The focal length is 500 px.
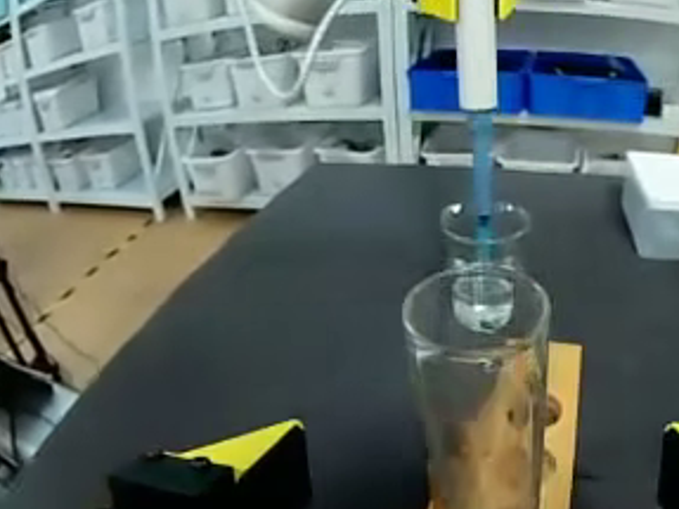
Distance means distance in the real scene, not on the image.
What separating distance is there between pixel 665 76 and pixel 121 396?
7.534ft

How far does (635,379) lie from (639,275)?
13.8cm

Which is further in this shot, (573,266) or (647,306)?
(573,266)

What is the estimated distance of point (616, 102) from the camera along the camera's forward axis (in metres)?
1.436

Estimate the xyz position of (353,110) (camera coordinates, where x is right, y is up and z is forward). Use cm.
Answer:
(3.9, 55.9, 190.4)

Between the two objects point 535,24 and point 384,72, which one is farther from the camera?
point 535,24

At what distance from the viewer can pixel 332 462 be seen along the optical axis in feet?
0.940

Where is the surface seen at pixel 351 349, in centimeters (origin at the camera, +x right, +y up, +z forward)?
(0.7, -7.1, 37.5)

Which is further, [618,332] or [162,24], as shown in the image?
[162,24]

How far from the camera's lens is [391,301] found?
420mm

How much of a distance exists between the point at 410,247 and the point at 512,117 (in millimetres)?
1345

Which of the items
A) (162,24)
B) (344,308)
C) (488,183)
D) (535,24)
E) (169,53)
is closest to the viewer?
(488,183)

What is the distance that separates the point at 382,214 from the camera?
1.865ft

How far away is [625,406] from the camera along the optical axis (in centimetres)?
27.3

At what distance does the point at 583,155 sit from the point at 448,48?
79.9 cm

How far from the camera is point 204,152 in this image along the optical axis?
2.538 meters

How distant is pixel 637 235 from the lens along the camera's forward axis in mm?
419

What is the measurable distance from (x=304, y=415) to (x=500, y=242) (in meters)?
0.177

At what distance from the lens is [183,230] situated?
247.0 cm

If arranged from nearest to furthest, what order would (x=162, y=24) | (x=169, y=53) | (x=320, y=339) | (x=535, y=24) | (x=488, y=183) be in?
1. (x=488, y=183)
2. (x=320, y=339)
3. (x=535, y=24)
4. (x=162, y=24)
5. (x=169, y=53)

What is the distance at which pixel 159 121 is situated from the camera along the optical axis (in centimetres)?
262.4

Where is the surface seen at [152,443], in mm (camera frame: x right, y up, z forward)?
(-140, -128, 319)

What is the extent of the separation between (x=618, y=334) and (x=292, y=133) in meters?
2.173
